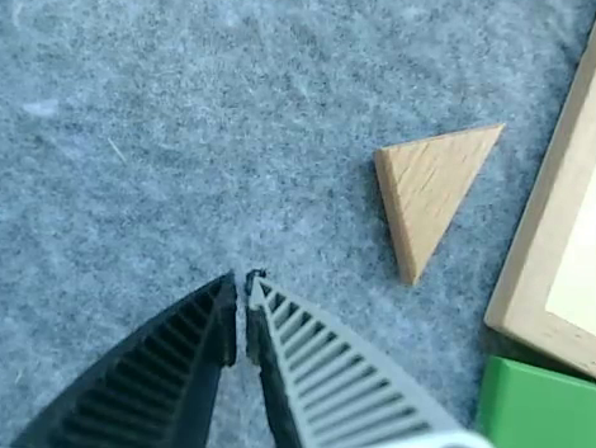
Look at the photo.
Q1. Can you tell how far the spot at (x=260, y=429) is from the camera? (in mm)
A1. 133

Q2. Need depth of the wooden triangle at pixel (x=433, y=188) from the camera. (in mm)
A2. 141

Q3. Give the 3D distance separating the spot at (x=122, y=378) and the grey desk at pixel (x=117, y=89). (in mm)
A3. 71

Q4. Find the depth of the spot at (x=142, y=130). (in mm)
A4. 134

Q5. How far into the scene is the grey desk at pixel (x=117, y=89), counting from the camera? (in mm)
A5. 133

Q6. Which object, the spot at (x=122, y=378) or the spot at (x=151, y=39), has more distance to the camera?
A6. spot at (x=151, y=39)

